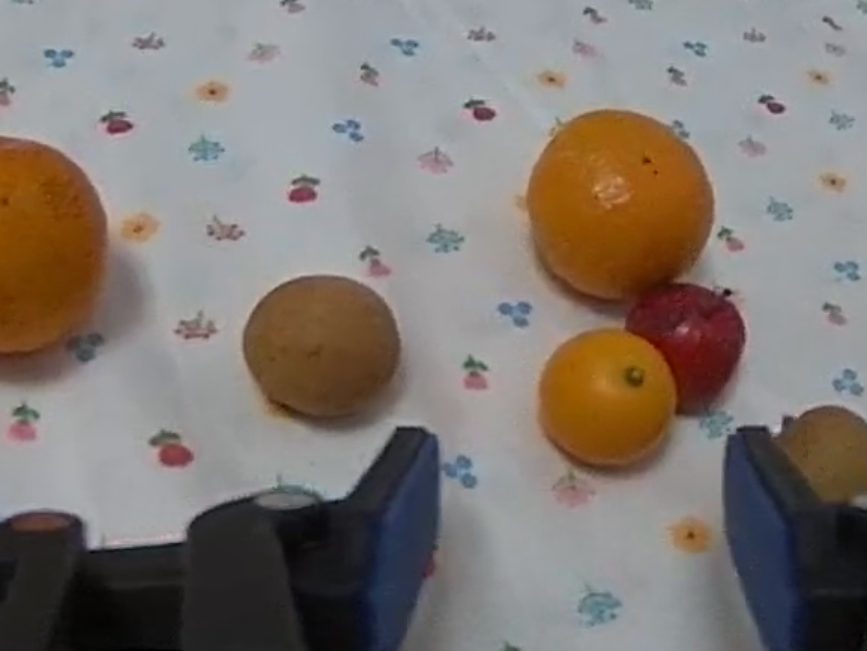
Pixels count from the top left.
0.04 m of clearance, enough for the small orange fruit at pixel (604, 402)? True or false?
True
The red fruit at pixel (688, 320) is how far from the small orange fruit at pixel (604, 402)?
0.029 m
